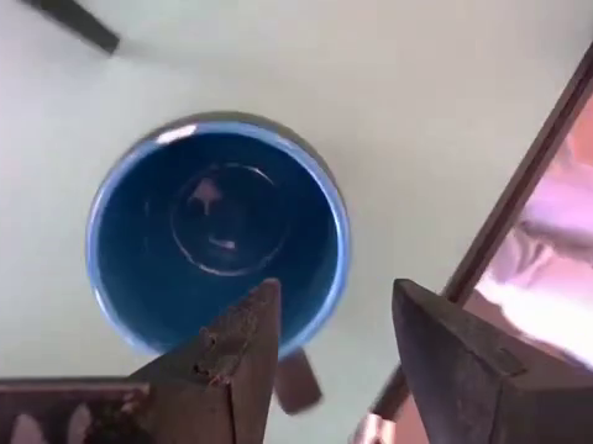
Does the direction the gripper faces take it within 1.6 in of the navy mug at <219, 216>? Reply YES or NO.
NO

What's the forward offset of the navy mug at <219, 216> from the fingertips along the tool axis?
10.4 cm from the fingertips.

